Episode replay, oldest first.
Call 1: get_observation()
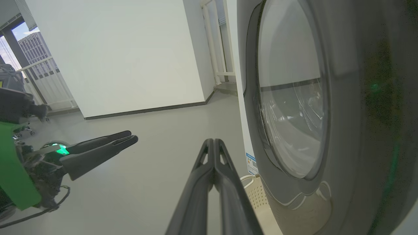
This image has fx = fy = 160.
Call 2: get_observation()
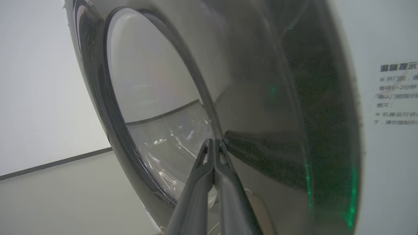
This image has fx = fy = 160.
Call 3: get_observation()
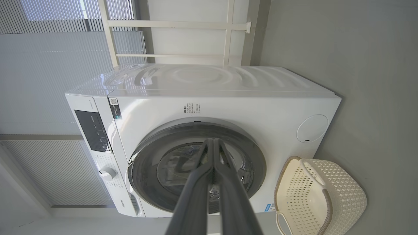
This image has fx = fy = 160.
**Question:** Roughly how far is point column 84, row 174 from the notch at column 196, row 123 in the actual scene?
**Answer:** I get 1.960 meters.

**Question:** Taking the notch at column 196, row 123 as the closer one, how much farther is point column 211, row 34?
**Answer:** 0.717 meters behind.

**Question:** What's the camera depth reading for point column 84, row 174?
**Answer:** 1.734 meters from the camera.

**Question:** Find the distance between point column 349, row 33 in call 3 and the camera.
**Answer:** I'd say 0.450 meters.

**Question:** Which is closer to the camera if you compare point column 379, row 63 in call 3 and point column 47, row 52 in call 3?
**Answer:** Point column 379, row 63 in call 3 is closer to the camera.

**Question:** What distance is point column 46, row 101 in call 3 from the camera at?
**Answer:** 1.321 meters from the camera.

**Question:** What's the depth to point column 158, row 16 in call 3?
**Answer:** 1.091 meters or so.

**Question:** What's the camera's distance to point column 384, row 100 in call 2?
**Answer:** It's about 0.096 meters away.

